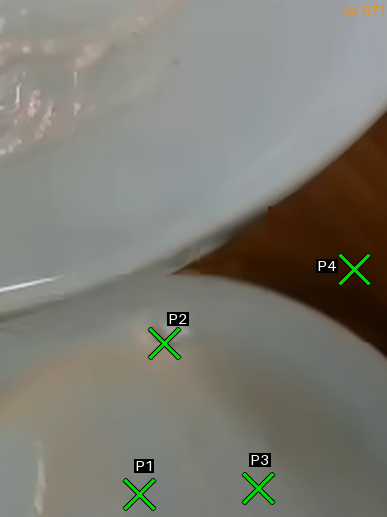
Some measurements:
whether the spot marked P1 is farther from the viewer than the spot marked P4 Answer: No.
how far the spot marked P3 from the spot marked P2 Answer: 2.0 inches.
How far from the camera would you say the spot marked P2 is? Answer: 8.2 inches.
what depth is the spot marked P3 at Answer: 7.7 inches.
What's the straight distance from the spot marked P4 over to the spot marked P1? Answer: 4.1 inches.
